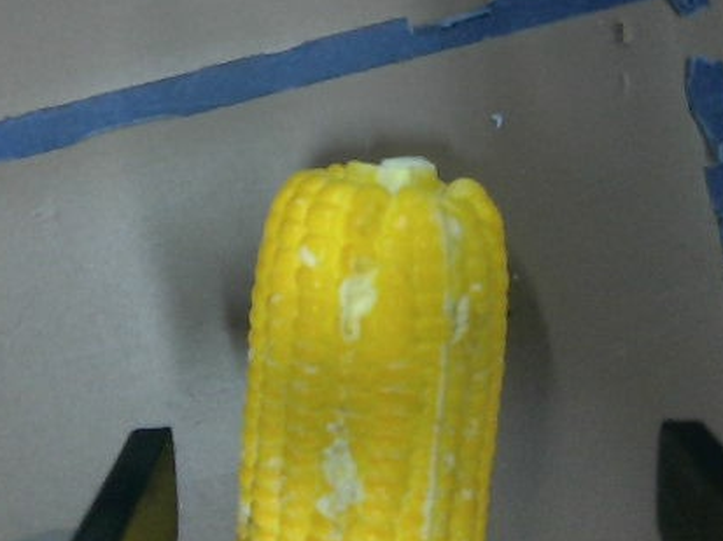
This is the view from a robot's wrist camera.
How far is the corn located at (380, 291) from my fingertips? About 1.5 inches.
